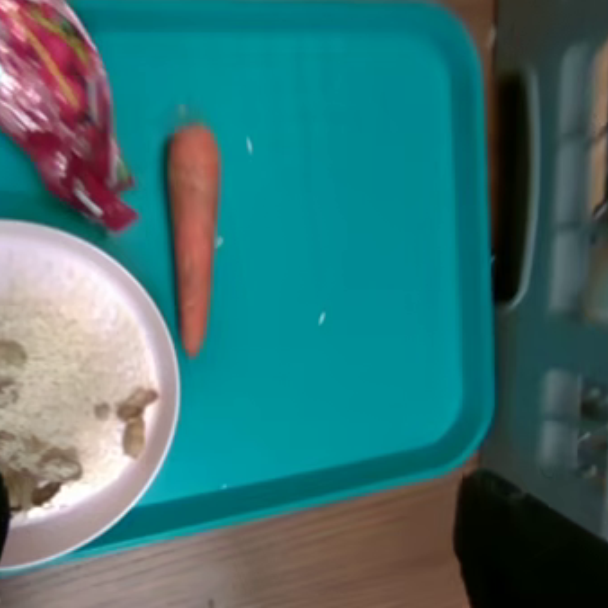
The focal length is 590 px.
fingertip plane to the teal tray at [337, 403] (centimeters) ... 23.6
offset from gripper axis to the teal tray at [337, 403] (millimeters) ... right: 67; down: 163
